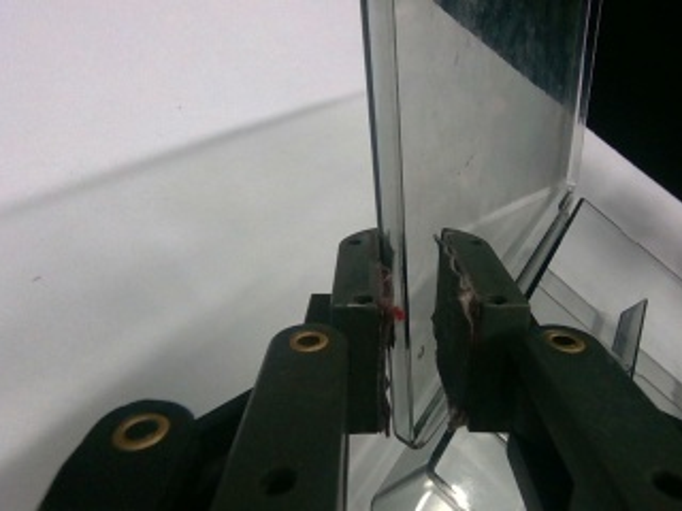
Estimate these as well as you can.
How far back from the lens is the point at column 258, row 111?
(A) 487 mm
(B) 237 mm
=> B
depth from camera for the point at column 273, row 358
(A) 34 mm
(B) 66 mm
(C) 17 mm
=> B
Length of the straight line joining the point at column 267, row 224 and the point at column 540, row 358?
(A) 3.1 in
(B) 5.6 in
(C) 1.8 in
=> B
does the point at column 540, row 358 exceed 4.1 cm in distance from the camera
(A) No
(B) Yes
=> B
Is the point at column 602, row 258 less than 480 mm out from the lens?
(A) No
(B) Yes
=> B
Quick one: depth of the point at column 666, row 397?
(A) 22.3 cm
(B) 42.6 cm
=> A
